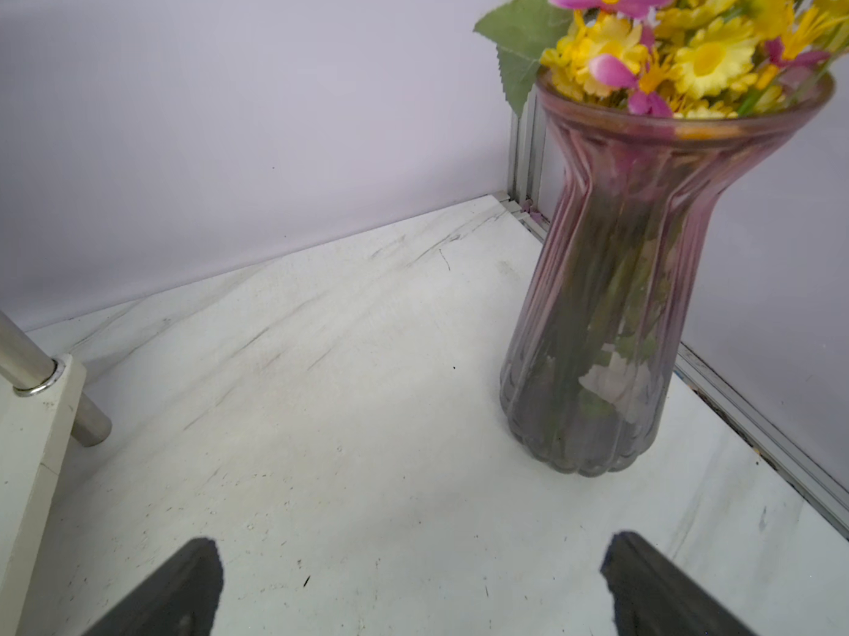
Is the dark vase right of the gripper or left of it?
right
Along the viewing direction, how far away is the dark vase?
about 0.147m
In the image, to point at the dark vase, up or down for the end effector?
up
